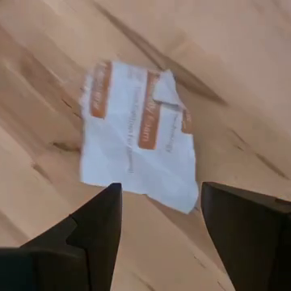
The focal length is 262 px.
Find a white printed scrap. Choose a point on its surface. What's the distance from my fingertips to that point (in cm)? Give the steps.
Where the fingertips would meet: pixel (161, 191), depth ≈ 10.9 cm
White printed scrap: pixel (136, 133), depth ≈ 15.1 cm
Ahead = object depth - fingertip depth = 15.1 - 10.9 = 4.2 cm
Right of the fingertips ≈ -1.1 cm
Down from the fingertips ≈ -2.6 cm
Distance = √(ahead² + right² + down²) = √(4.2² + (-1.1)² + (-2.6)²) = 5.1 cm
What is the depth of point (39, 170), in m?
0.184
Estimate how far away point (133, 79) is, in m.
0.150
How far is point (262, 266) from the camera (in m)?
0.059
